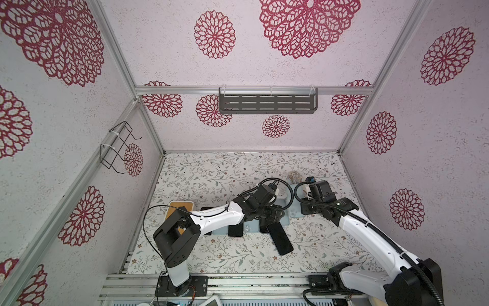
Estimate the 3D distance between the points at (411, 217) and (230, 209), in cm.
75.6
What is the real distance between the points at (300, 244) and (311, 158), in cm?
56.6
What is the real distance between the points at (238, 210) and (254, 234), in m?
0.35
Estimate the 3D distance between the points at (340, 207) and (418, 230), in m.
0.46
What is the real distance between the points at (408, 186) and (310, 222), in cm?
43.2
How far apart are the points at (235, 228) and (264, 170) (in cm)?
40.5
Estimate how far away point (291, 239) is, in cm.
88.4
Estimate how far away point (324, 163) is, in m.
1.18
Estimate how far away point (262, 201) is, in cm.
67.5
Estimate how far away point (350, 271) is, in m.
0.62
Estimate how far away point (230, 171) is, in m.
1.14
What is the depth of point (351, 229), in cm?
53.3
